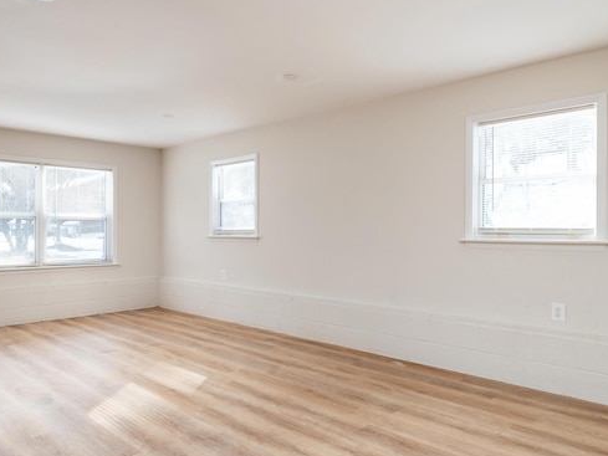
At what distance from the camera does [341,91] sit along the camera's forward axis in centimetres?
438

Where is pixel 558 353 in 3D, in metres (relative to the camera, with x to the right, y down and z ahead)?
(1.93, 0.95, 3.45)

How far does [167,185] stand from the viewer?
7.32m

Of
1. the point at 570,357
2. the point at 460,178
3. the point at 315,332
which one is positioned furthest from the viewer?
the point at 315,332

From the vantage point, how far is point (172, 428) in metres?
2.80

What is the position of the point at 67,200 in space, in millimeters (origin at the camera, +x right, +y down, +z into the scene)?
(-3328, -380, 6504)

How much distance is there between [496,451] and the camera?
251cm

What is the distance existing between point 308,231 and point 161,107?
2079 mm

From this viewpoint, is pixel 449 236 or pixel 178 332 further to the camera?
pixel 178 332

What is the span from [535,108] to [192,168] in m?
4.73

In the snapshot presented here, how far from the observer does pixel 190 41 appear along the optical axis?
3.25m

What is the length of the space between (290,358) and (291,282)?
4.02ft

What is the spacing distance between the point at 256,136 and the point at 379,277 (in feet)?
8.25

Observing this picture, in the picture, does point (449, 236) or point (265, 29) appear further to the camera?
point (449, 236)

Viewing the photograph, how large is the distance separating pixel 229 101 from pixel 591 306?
3674 millimetres

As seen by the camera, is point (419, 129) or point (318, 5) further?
point (419, 129)

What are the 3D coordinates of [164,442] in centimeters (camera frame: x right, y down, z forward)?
(-80, 123, 259)

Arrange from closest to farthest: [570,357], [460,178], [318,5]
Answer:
[318,5], [570,357], [460,178]

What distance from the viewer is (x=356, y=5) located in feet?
9.02

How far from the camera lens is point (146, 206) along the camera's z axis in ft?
23.8

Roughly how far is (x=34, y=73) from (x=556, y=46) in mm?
4061

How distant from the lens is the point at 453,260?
4.07 m

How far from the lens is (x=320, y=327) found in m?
5.05
